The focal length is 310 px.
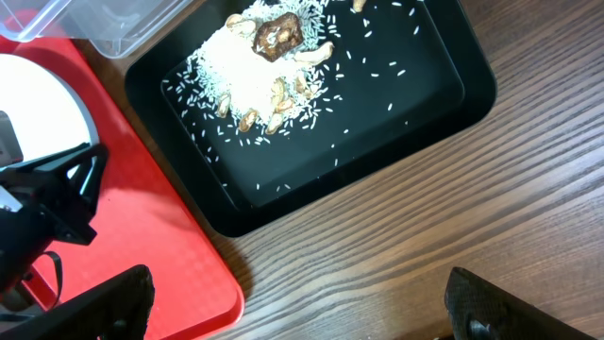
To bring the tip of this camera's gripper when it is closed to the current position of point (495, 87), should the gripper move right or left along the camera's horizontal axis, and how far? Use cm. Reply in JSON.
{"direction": "right", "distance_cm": 13.8}

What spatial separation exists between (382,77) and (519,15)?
0.110 meters

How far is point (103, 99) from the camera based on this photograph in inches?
12.87

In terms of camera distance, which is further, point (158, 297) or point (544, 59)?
point (158, 297)

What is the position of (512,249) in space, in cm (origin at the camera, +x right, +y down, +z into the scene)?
(20.1, 7.6, 28.5)

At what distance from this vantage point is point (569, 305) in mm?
289

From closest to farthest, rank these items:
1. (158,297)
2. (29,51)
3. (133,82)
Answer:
1. (133,82)
2. (29,51)
3. (158,297)

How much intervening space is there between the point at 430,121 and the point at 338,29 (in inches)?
4.41

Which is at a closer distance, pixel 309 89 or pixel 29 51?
pixel 309 89

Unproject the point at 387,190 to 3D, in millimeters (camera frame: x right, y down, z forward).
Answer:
(85, 20, 294)

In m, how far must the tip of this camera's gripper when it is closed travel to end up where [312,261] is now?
0.247

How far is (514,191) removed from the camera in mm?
271

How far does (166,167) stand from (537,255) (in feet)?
1.246

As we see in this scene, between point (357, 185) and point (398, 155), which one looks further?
point (357, 185)

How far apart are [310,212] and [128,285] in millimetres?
243

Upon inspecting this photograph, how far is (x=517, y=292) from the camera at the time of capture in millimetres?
296

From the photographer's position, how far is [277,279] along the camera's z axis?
0.349 meters

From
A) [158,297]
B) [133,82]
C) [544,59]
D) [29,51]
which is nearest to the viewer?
[544,59]

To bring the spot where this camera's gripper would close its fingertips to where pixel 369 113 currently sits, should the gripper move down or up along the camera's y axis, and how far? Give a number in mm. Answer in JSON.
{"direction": "up", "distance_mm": 84}

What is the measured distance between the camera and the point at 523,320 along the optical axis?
0.064 meters

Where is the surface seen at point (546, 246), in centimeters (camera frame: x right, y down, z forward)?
(22.8, 7.1, 27.9)

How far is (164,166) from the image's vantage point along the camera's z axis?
1.096 ft

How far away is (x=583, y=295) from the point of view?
0.932ft

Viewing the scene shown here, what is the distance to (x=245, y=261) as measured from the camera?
1.150ft

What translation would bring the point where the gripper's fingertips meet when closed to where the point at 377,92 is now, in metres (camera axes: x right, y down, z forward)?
(0.068, -0.102, 0.173)

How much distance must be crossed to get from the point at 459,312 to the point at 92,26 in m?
0.330

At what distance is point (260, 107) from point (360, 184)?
12.1cm
